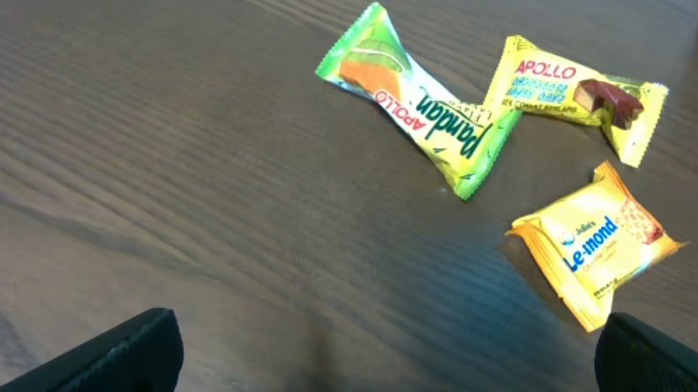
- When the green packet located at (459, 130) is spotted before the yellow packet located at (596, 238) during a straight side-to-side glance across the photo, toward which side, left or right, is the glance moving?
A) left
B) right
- B
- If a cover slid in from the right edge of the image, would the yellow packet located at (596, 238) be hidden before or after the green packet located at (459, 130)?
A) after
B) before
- B
